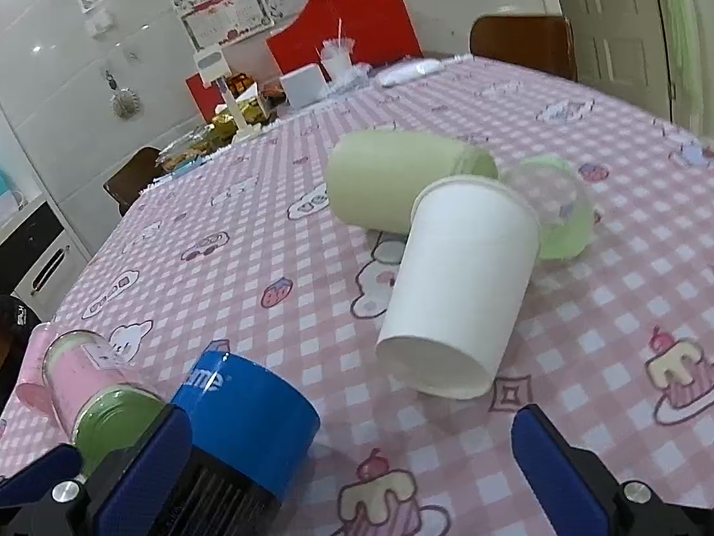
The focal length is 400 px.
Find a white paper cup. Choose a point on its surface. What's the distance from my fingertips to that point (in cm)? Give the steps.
Where the fingertips would meet: at (352, 408), depth ≈ 12.9 cm
White paper cup: at (473, 243), depth ≈ 16.7 cm
Ahead = object depth − fingertip depth = 16.7 − 12.9 = 3.8 cm
Right of the fingertips ≈ 5.2 cm
Down from the fingertips ≈ -6.0 cm
Distance = √(ahead² + right² + down²) = √(3.8² + 5.2² + (-6.0)²) = 8.8 cm
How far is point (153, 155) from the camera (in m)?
1.09
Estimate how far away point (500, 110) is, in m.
0.44
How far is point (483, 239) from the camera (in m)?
0.17
